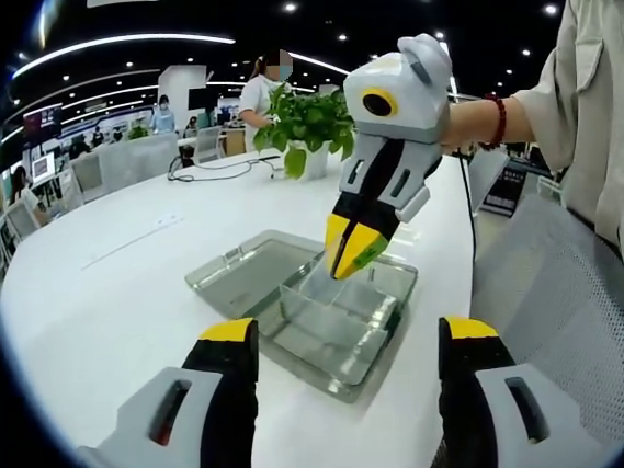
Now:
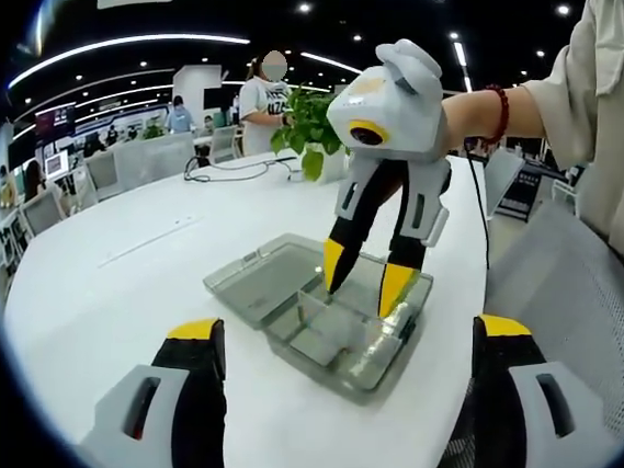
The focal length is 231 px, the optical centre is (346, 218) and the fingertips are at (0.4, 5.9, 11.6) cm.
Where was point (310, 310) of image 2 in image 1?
[293, 305]
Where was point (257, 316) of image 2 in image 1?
[238, 312]
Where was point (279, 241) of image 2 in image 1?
[261, 238]
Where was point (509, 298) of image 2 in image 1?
[497, 291]
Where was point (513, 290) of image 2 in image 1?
[501, 283]
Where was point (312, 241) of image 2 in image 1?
[294, 237]
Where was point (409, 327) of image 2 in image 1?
[394, 320]
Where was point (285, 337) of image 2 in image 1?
[268, 333]
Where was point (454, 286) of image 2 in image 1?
[440, 278]
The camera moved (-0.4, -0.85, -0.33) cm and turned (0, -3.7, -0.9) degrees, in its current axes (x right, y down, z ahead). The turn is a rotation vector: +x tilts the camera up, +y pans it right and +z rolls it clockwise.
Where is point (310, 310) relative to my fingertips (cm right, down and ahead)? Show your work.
Match in image 1: (293, 305)
Lens distortion: small
With the camera's turn undone = (293, 305) rotated by (0, 3.7, 0.9) degrees = (307, 303)
Parallax in y = 303 - 310 = -7 px, too small to triangulate
Depth by eye ≈ 21.9 cm
Right of the camera ≈ -3.6 cm
Down from the camera ≈ 9.3 cm
From the fingertips = (right, down, depth) - fingertips = (-3.6, 9.3, 21.9) - (0.4, 5.9, 11.6) = (-4.0, 3.4, 10.3) cm
Between the fingers? no
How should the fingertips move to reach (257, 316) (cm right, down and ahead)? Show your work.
Match in image 1: (238, 312)
Lens distortion: too large to triangulate
Depth by eye ≈ 20.8 cm
Right of the camera ≈ -9.1 cm
Down from the camera ≈ 9.9 cm
From the fingertips = (right, down, depth) - fingertips = (-9.1, 9.9, 20.8) - (0.4, 5.9, 11.6) = (-9.5, 4.0, 9.2) cm
Between the fingers? no
